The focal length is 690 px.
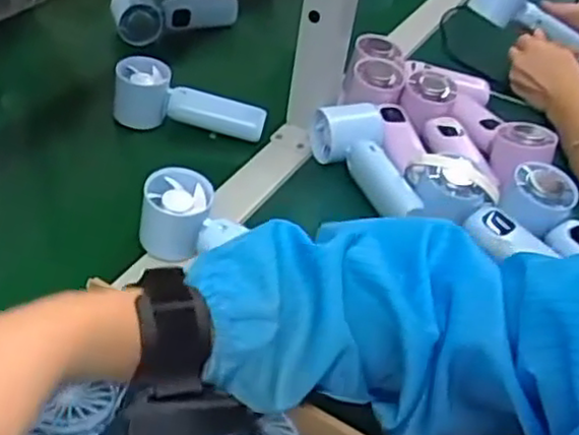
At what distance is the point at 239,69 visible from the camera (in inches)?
51.92

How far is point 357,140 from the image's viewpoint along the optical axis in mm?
648

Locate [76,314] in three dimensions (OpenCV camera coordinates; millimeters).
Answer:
(-97, 44, 305)

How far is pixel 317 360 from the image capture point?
1.136ft

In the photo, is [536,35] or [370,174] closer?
[370,174]

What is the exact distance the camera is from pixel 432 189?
0.582m

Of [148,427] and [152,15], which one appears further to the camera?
[152,15]

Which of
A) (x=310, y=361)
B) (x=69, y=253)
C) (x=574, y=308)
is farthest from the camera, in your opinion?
(x=69, y=253)

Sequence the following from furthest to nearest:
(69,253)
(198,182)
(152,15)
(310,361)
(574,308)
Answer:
(69,253) > (152,15) > (198,182) > (310,361) > (574,308)

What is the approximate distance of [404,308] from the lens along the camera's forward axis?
0.369 metres

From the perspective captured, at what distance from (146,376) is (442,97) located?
47.0 cm

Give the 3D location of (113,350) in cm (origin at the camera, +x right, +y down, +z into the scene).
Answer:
(-8.2, 6.2, 31.6)

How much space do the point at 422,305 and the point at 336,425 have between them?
77 mm

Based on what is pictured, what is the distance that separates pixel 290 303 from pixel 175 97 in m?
0.378

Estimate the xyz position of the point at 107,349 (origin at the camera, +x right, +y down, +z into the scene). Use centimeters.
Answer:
(-8.5, 6.1, 31.4)

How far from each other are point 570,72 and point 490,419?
20.98 inches

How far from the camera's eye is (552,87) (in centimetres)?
78.0

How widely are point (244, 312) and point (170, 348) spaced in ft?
0.132

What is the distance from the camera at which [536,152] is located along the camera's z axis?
0.628 meters

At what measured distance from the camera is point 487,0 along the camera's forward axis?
81.8 centimetres

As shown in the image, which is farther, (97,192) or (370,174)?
(97,192)

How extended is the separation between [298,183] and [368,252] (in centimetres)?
29.3

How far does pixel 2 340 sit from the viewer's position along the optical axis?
283 millimetres
